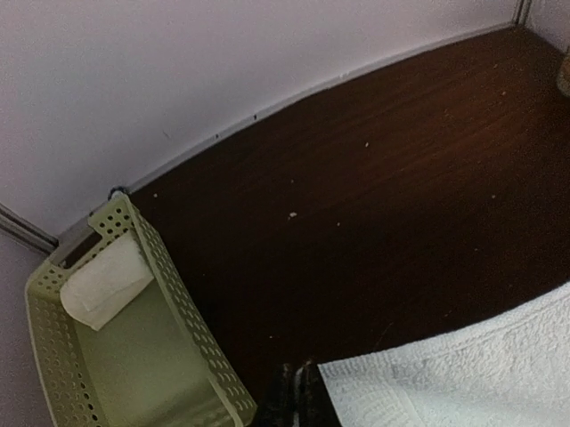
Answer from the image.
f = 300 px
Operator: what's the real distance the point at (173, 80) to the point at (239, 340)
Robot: 34.1 cm.
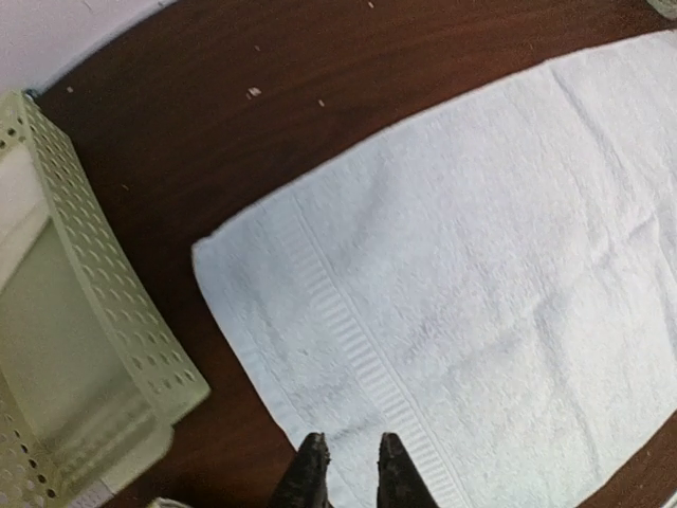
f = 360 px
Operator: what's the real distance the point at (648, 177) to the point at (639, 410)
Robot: 21.1 cm.
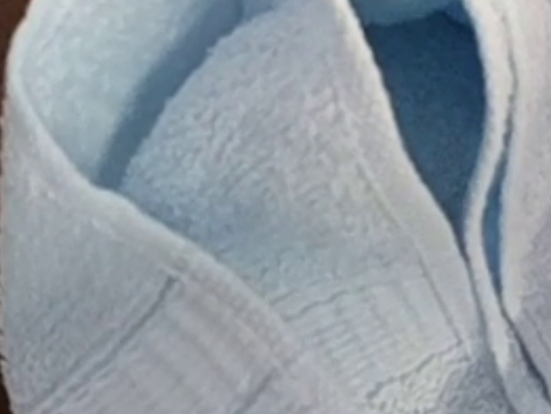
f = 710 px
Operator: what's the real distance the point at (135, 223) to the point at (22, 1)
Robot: 8.4 cm.
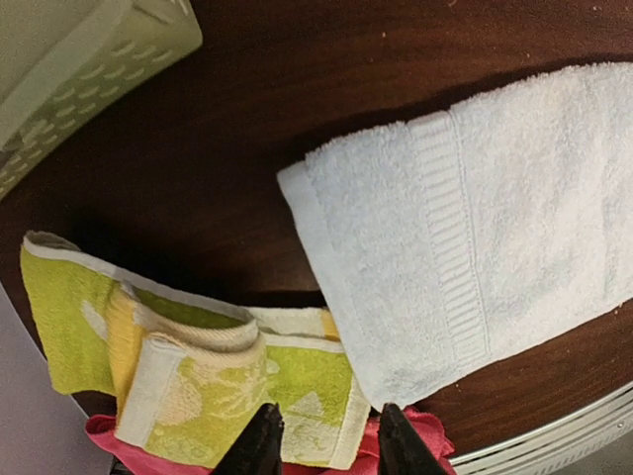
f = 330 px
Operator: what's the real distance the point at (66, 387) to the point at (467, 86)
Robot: 30.9 cm.
